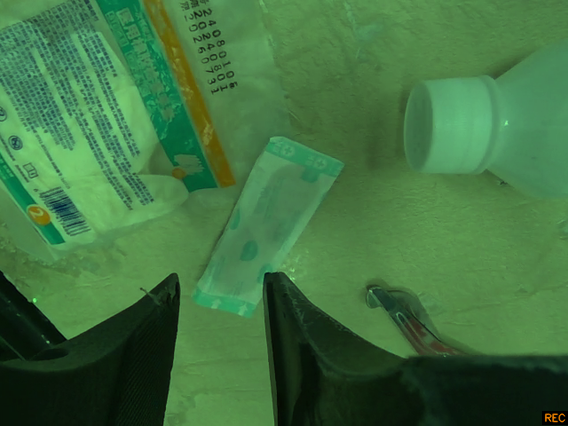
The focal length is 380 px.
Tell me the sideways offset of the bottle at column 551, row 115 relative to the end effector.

Right: 8.8 cm.

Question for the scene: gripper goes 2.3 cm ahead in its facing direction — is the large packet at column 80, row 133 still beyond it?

Yes.

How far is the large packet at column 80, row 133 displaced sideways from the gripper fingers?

Left: 5.7 cm.

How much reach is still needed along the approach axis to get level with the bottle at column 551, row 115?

0.5 cm.

